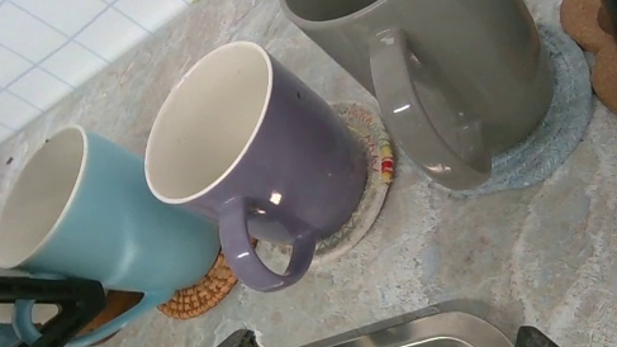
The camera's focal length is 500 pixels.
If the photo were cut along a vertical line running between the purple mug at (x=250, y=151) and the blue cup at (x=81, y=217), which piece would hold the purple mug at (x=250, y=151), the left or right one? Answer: right
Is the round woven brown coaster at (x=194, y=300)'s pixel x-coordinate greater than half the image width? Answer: no
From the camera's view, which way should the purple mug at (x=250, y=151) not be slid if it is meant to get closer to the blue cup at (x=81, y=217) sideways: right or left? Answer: right
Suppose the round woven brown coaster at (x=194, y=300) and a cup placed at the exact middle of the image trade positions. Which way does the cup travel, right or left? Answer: left
